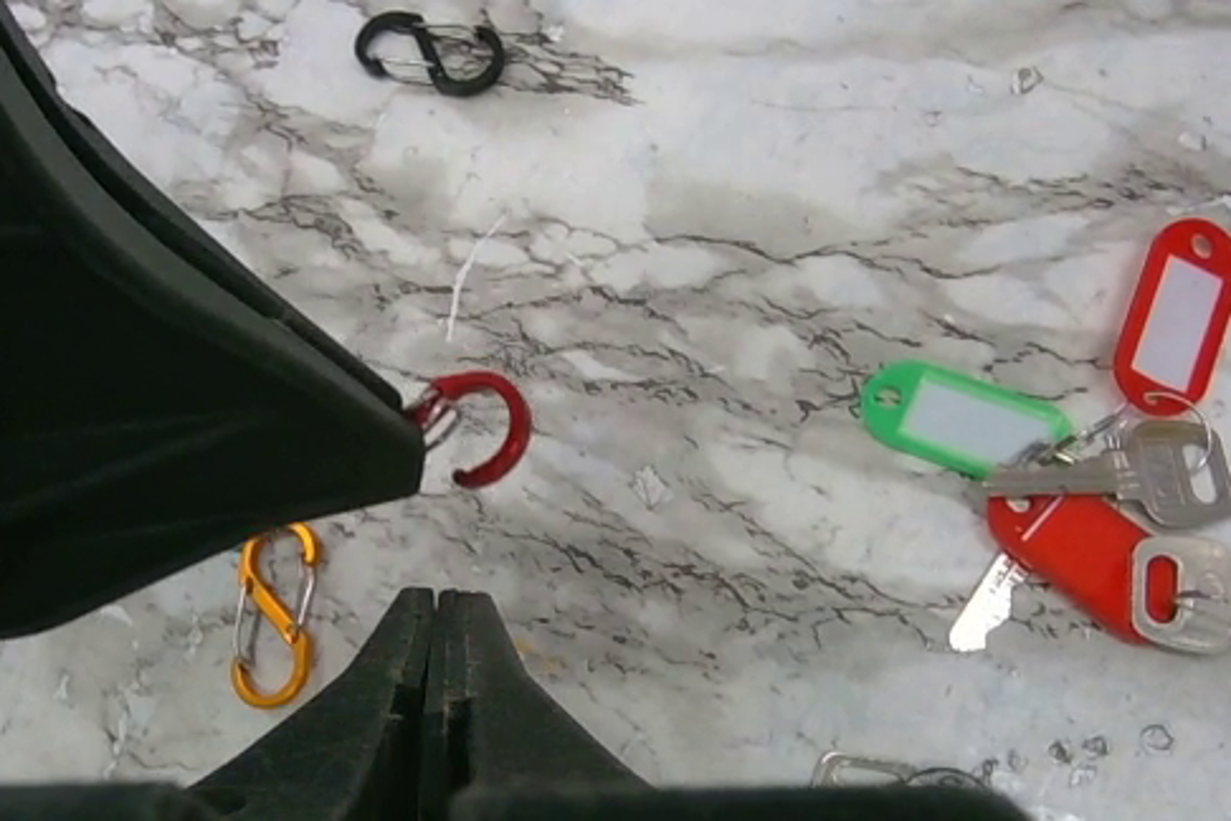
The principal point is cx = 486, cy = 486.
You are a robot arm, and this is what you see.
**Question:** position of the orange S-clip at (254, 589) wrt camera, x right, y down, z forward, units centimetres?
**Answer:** -6.2, 2.8, 26.9

